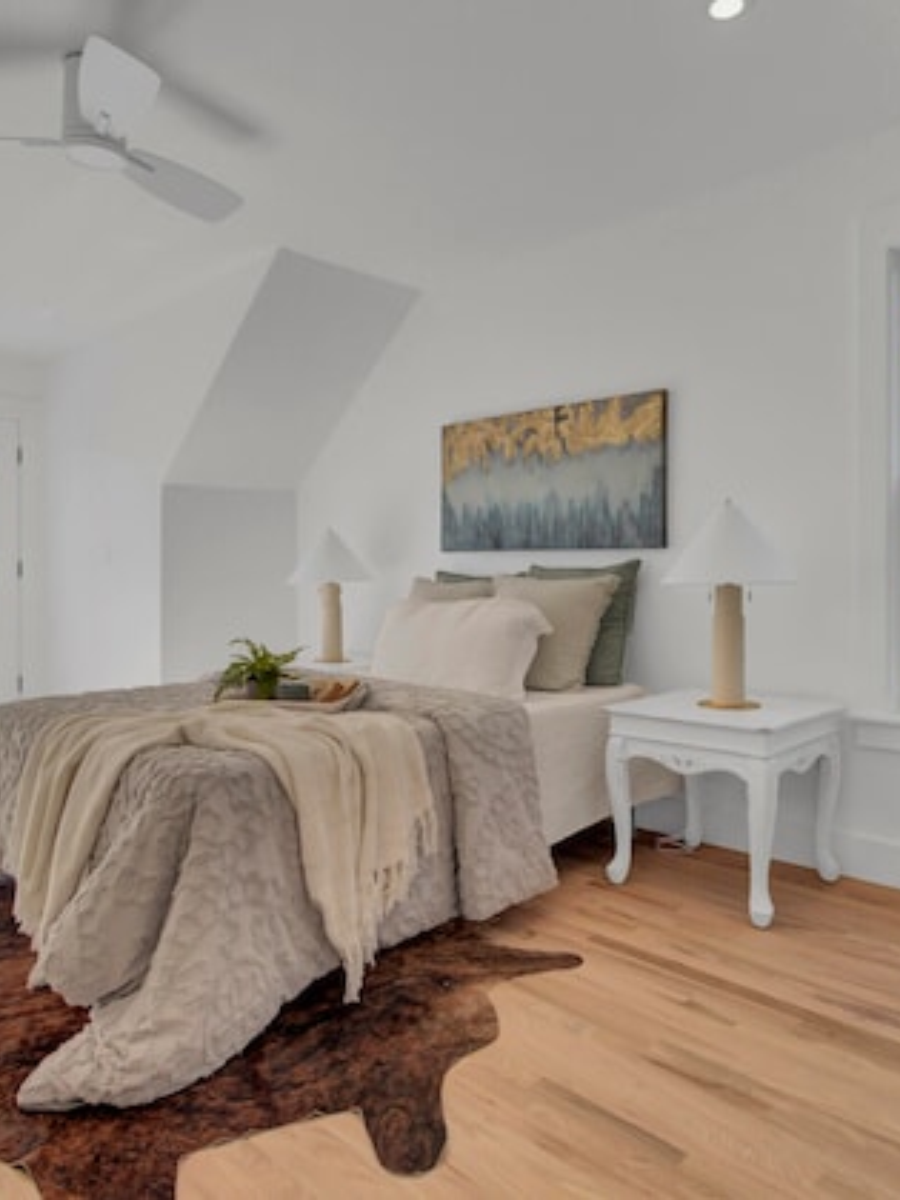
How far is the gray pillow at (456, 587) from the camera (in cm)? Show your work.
Endpoints: (409, 588), (494, 588)
Physical span ≈ 35.1 cm
Span in pixels = 494 - 409 = 85 px
Focal length ≈ 890 px
Depth = focal length · physical span / span in pixels = 890 · 35.1 / 85 = 367.5 cm
